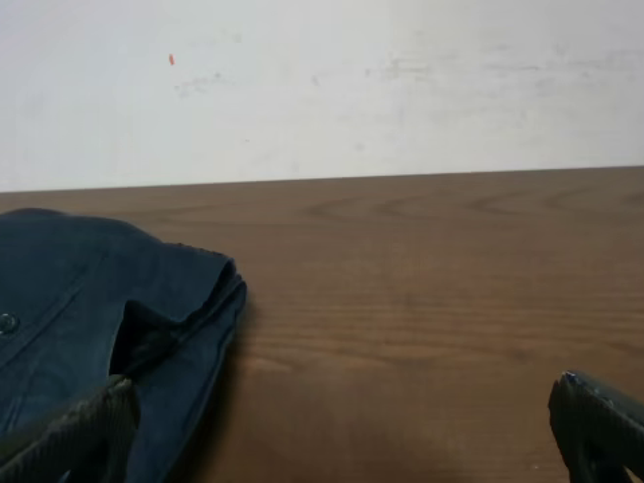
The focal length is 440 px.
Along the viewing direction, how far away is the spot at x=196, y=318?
28.3 centimetres
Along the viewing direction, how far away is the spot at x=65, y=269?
31.4 centimetres
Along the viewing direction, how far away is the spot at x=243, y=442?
27.2 centimetres
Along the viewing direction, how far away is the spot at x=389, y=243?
45.8 centimetres
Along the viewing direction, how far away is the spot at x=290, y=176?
60.7 centimetres
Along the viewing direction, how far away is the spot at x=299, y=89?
54.5 centimetres
